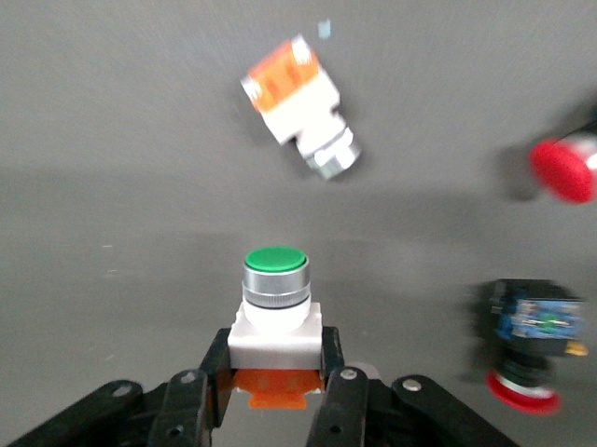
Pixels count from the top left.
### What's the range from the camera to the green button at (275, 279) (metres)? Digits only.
0.135

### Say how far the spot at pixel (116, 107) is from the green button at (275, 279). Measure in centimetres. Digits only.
14.6

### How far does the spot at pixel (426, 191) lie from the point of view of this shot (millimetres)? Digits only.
211

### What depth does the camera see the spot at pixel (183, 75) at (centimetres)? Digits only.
19.6

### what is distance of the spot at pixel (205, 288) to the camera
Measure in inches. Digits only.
9.3

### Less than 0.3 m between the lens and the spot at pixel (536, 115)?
yes

